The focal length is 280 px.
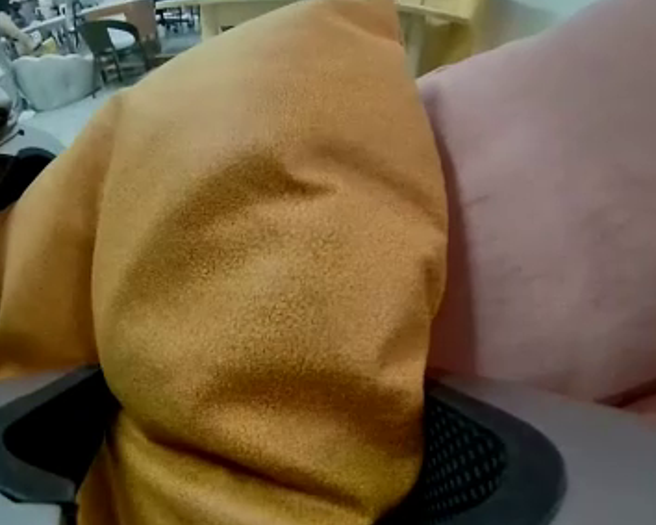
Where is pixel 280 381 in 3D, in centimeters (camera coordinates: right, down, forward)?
(-1.1, 3.2, 7.2)

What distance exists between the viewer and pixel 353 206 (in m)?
0.085

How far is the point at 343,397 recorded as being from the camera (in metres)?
0.076

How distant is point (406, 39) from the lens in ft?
2.073

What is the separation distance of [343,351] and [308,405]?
0.018 m

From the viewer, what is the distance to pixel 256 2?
47.9cm

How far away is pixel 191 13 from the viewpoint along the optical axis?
2125mm

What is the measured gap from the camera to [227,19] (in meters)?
0.522

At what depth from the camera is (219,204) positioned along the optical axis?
77 millimetres

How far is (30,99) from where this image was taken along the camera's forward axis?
46.39 inches

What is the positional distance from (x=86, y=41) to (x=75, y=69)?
253 millimetres

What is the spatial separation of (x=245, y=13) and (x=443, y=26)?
49.6cm

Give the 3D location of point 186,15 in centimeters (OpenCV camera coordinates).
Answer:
(-139.8, -271.3, 210.1)

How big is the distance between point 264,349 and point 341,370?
21 mm
